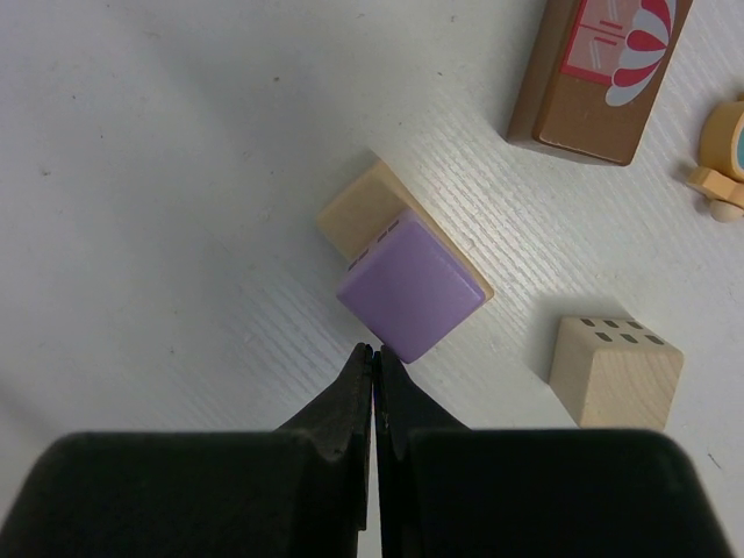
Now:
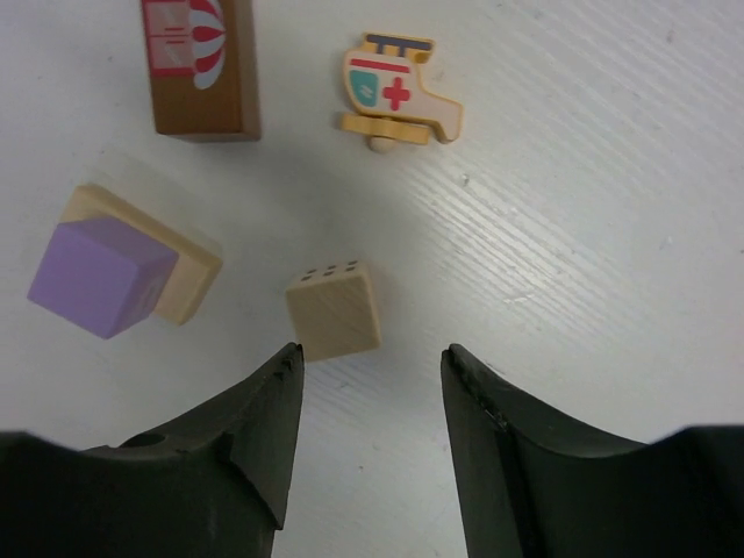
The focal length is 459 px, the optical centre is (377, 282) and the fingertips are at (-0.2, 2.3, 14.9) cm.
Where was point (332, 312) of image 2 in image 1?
[634, 385]
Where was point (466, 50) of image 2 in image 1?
out of view
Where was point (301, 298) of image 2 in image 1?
[608, 359]
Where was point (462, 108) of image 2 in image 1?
out of view
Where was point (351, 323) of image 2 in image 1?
[648, 401]
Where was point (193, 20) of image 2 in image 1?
[637, 21]
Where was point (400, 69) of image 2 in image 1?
out of view
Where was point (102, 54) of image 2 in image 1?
[446, 9]
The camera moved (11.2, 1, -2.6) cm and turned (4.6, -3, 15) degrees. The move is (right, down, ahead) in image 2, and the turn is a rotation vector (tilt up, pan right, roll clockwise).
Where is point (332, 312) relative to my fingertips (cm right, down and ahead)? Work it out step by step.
Match in image 1: (634, 385)
Lens distortion: small
Corrected for the turn = (634, 385) rotated by (-4.6, 3, -15) degrees = (695, 351)
Shift in x = 695 − 332 = 363 px
Pixels from centre = 695 − 377 = 318 px
Depth = (focal length × move right − pixels from centre × move ahead) / shift = (459 × 11.2 − 318 × (-2.6)) / 363 = (5140.8 − (-826.8)) / 363 = 5967.6 / 363 = 16.4 cm
Right of the camera = (x − centre x) × depth / focal length = (332 − 377) × 16.4 / 459 = -1.6 cm
Down from the camera = (y − centre y) × depth / focal length = (312 − 282) × 16.4 / 459 = 1.1 cm
From the fingertips = (right, down, depth) − fingertips = (-1.6, 1.1, 16.4) − (-0.2, 2.3, 14.9) = (-1.4, -1.2, 1.5) cm
Between the fingers? no
